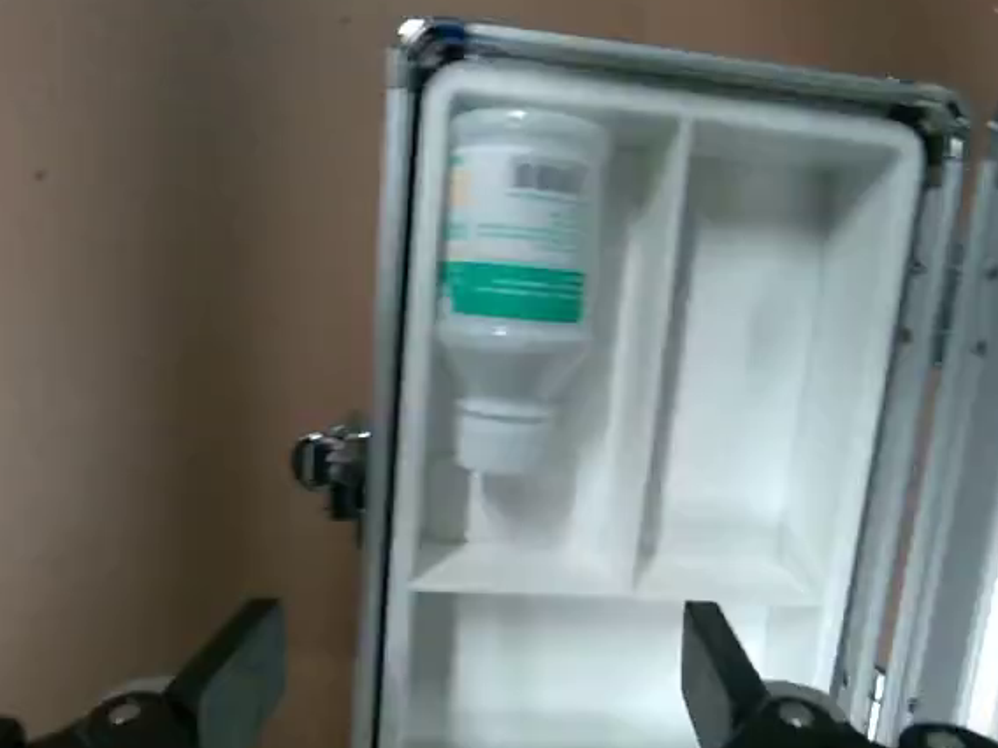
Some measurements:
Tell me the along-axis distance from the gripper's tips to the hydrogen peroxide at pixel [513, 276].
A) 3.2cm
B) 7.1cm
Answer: A
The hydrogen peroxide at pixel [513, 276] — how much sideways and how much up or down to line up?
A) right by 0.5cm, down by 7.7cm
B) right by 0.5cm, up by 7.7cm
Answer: B
